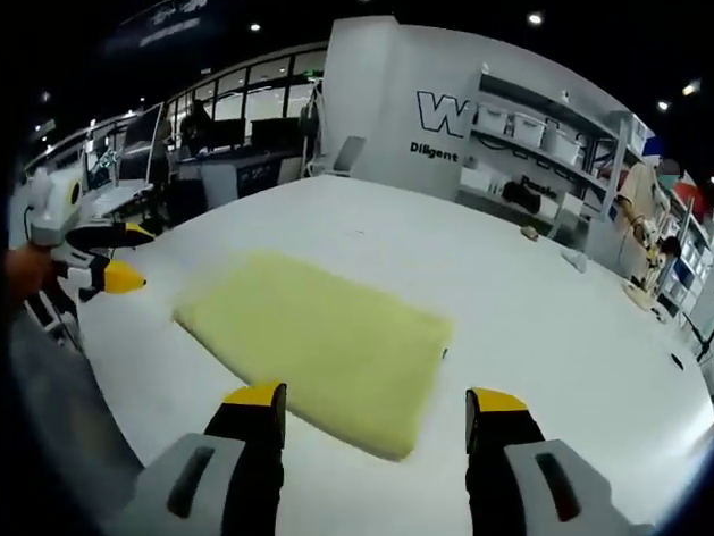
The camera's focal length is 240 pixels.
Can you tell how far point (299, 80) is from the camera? roughly 2762 mm
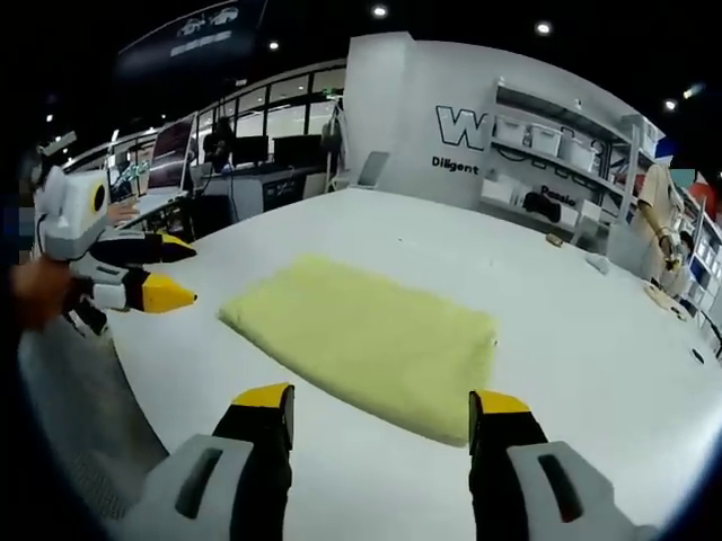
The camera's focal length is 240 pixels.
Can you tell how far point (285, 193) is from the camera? roughly 2156 mm
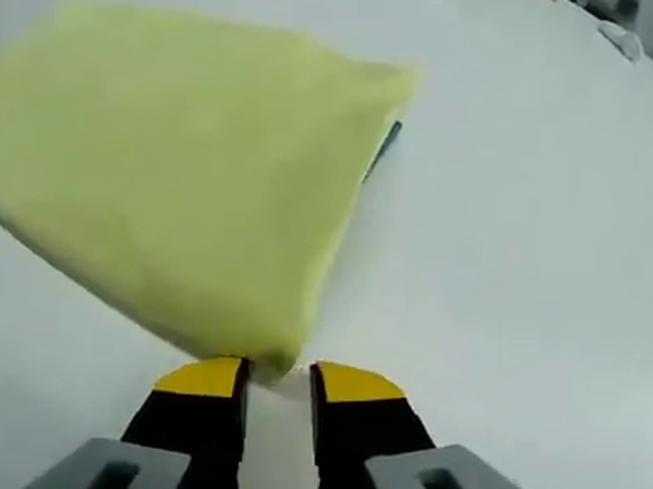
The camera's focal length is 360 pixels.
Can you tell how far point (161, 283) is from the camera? roughly 124 mm
